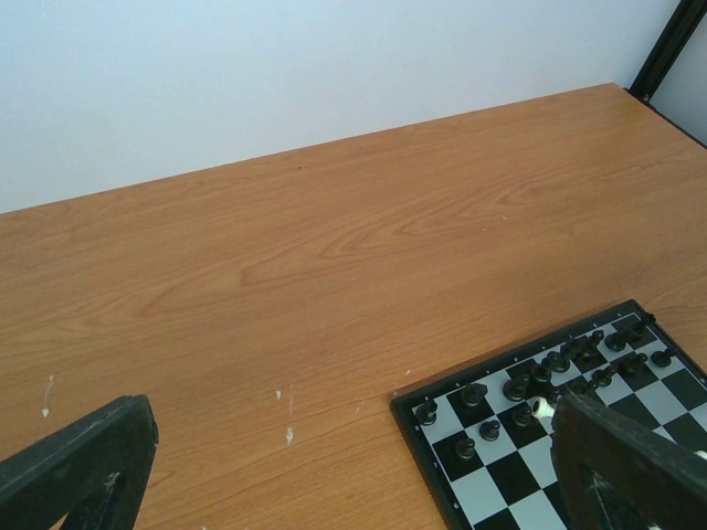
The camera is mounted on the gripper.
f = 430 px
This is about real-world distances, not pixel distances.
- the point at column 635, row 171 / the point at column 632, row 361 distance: 328 millimetres
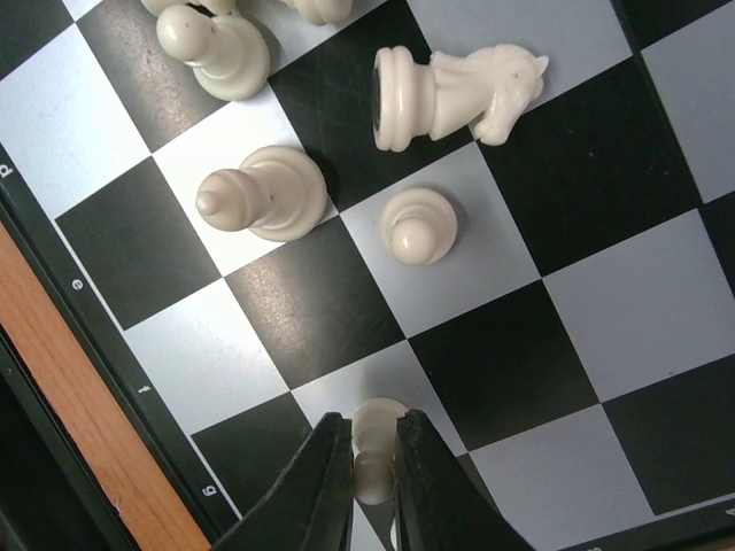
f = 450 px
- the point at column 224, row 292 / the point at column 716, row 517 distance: 123 millimetres
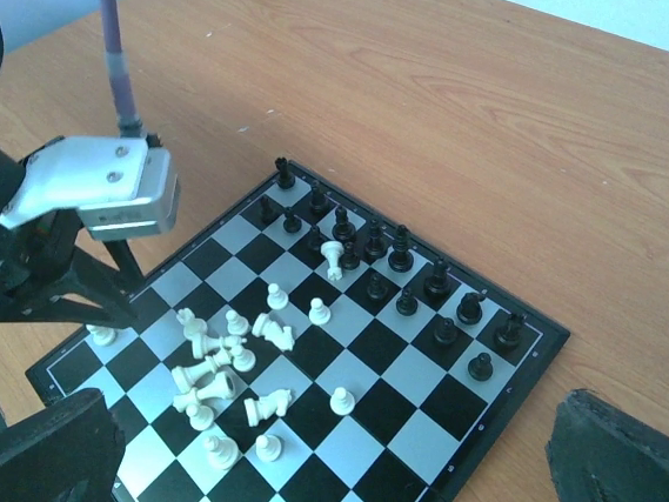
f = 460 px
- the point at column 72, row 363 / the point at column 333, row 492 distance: 215 millimetres
